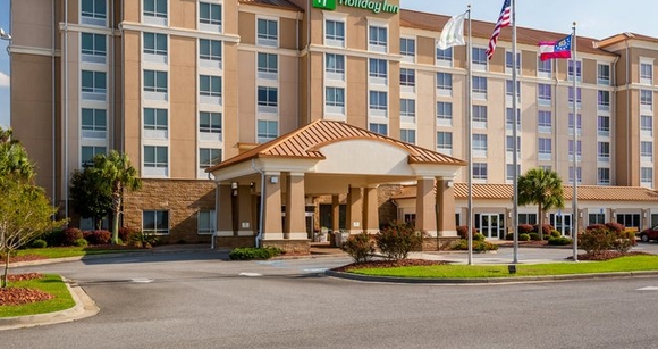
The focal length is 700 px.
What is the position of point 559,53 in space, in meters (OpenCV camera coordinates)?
(8.95, -4.66, 26.94)

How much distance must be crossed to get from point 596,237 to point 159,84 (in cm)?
3050

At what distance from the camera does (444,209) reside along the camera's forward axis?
3710 centimetres

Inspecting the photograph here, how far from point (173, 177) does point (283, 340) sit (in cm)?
3792

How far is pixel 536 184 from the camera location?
50.8 metres

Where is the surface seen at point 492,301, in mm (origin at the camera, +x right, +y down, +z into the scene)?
(3789, 2936, 16157)

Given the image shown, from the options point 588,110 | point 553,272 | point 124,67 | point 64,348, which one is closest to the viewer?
point 64,348

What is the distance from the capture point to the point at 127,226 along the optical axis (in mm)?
45835

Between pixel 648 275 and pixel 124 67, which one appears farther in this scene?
pixel 124 67

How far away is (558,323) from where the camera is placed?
41.6 ft

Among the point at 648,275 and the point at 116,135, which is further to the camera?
the point at 116,135

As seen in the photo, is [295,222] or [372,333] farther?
[295,222]

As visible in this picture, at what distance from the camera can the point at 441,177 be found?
37.2 meters

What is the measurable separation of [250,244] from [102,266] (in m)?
13.3

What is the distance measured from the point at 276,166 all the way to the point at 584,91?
142ft

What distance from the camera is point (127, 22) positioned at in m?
46.5

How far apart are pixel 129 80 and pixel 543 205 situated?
30620 mm

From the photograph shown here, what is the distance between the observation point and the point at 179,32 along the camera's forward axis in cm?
4808

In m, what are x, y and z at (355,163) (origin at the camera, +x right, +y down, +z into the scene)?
(1.33, -0.56, 34.88)

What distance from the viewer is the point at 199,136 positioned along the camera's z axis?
160 feet

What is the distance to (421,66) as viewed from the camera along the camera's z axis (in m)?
58.3

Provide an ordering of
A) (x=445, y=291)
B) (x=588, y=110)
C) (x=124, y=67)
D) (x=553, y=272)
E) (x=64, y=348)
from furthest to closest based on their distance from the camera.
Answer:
(x=588, y=110) > (x=124, y=67) > (x=553, y=272) > (x=445, y=291) > (x=64, y=348)

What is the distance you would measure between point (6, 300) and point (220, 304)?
4.58 meters
